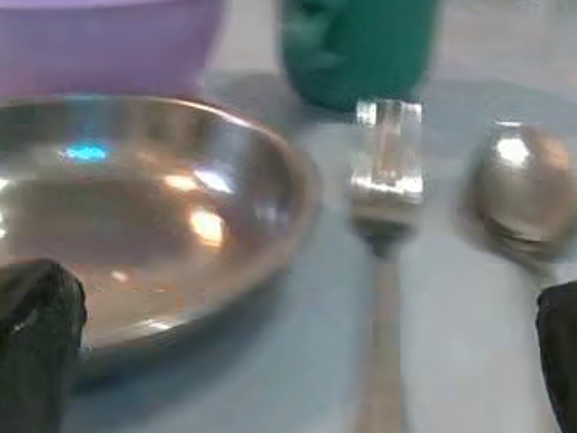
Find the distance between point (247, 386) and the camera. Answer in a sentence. It's about 0.176 m away.
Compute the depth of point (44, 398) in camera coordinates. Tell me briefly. About 0.082 m.
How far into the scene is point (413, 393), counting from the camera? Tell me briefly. Around 0.174 m.
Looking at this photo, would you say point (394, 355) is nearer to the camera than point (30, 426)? No
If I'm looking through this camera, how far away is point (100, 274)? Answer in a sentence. It's roughly 0.215 m from the lens.
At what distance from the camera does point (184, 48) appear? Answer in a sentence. Point (184, 48) sits about 0.297 m away.
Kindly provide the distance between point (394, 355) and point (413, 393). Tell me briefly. Roughly 0.015 m.
